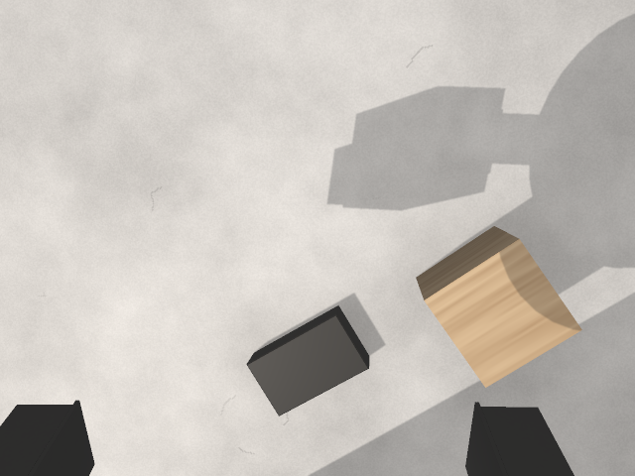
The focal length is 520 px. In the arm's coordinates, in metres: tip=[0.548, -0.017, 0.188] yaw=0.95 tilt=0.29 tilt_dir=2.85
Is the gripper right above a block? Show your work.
Block: at (309, 361)
Spot straight below the gripper: (326, 300)
Gap right in the picture ≈ -0.006 m
Gap up in the picture ≈ -0.022 m
Picture right, in the arm's axes = (cos(yaw), sin(yaw)) = (cos(0.95), sin(0.95)) = (0.582, 0.813)
Picture up, in the arm's axes = (-sin(yaw), cos(yaw)) = (-0.813, 0.582)
Move = gap right × picture right + gap up × picture up = -0.006 × (0.582, 0.813) + (-0.022) × (-0.813, 0.582) = (0.014, -0.018) m
Goal = tip + move = (0.548, -0.017) + (0.014, -0.018) = (0.562, -0.035) m
Distance to move = √(0.014² + (-0.018)²) = 0.023 m
Lined up (within 0.02 m)? 0.023 ≥ 0.02, so no
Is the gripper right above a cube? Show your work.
Cube: at (496, 304)
Spot straight below the gripper: (326, 300)
Gap right in the picture ≈ 0.062 m
Gap up in the picture ≈ 0.010 m
Picture right, in the arm's axes = (cos(yaw), sin(yaw)) = (cos(0.95), sin(0.95)) = (0.582, 0.813)
Picture up, in the arm's axes = (-sin(yaw), cos(yaw)) = (-0.813, 0.582)
Move = gap right × picture right + gap up × picture up = 0.062 × (0.582, 0.813) + 0.010 × (-0.813, 0.582) = (0.028, 0.056) m
Goal = tip + move = (0.548, -0.017) + (0.028, 0.056) = (0.576, 0.039) m
Distance to move = √(0.028² + 0.056²) = 0.063 m
Lined up (within 0.02 m)? 0.063 ≥ 0.02, so no
